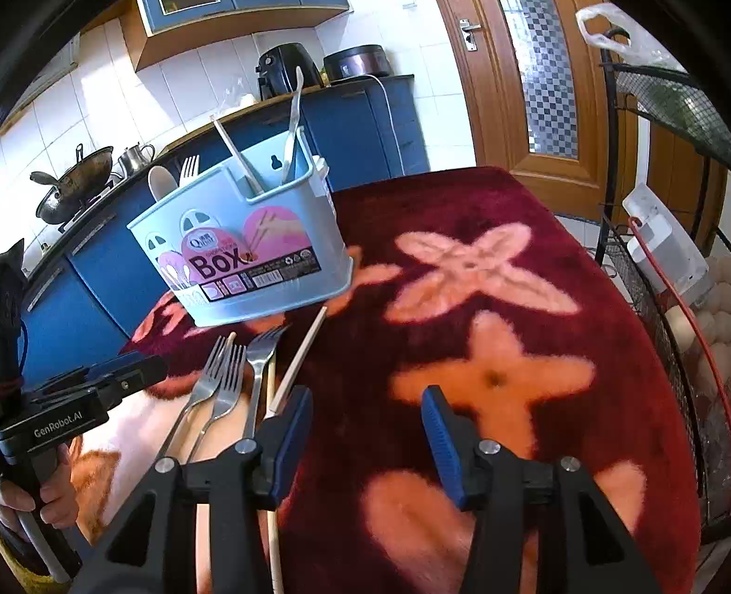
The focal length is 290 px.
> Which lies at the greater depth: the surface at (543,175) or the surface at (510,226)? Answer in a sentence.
The surface at (543,175) is farther.
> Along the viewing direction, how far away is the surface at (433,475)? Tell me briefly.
Roughly 10.9 cm from the viewpoint.
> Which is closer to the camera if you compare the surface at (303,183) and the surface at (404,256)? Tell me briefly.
The surface at (303,183), I think.
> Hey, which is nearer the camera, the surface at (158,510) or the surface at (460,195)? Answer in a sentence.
The surface at (158,510) is closer to the camera.
